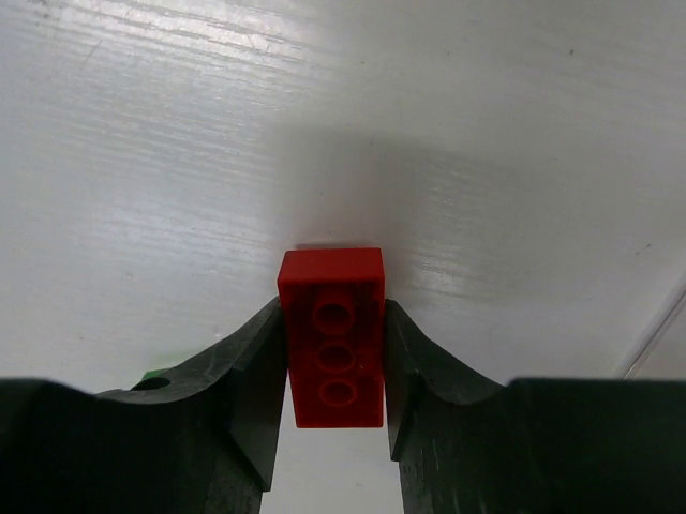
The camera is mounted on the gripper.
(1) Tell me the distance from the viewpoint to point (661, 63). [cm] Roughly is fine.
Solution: approximately 12 cm
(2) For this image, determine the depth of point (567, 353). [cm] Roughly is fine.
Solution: approximately 17 cm
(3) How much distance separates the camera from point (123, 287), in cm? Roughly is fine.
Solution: approximately 15 cm
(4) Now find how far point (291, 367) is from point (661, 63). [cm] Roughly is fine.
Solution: approximately 14 cm
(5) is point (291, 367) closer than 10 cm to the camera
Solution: no
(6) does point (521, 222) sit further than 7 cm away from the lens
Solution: yes
